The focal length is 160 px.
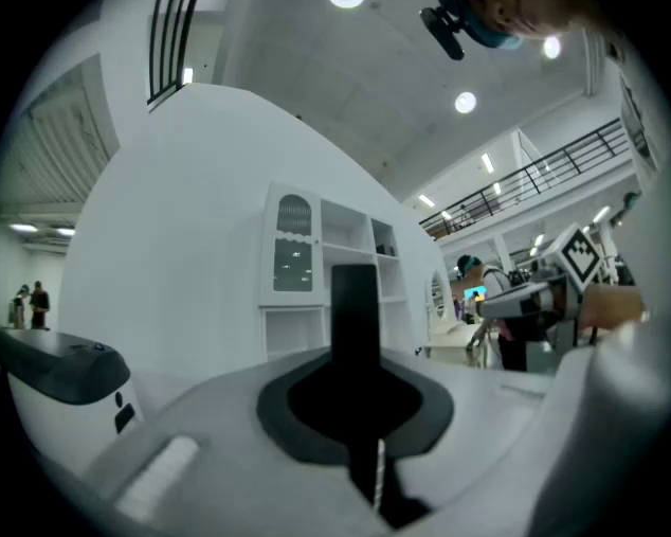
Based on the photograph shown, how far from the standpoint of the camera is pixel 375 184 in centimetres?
184.2

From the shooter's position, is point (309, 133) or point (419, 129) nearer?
point (309, 133)

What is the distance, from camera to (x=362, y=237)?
1159 millimetres

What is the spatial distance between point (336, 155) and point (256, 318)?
181.1 centimetres

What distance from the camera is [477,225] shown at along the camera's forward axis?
11.027 feet

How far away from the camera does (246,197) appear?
0.923m

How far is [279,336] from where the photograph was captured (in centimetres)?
84.2

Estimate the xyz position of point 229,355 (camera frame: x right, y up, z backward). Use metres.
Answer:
(-0.547, -0.444, -0.676)

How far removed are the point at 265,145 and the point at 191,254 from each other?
3.498 feet

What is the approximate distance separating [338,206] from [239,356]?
3.488ft

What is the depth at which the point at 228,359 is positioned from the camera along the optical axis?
667 mm

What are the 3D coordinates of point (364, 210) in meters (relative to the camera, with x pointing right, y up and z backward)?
(0.290, 0.585, -1.529)

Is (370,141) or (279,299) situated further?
(370,141)

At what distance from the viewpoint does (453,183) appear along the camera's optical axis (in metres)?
4.290

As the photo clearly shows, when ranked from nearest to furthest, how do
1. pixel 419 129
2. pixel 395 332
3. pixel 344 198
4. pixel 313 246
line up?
pixel 313 246 → pixel 395 332 → pixel 344 198 → pixel 419 129

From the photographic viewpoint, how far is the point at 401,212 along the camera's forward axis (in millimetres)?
2005

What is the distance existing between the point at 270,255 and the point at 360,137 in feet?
16.674

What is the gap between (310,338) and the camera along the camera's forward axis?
85.0 centimetres

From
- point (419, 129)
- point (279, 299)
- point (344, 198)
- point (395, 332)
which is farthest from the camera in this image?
point (419, 129)

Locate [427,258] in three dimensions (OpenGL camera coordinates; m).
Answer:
(1.252, 0.131, -1.999)

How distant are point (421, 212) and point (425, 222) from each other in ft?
2.853

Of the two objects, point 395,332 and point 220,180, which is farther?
point 395,332

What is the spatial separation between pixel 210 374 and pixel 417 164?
6.345 metres
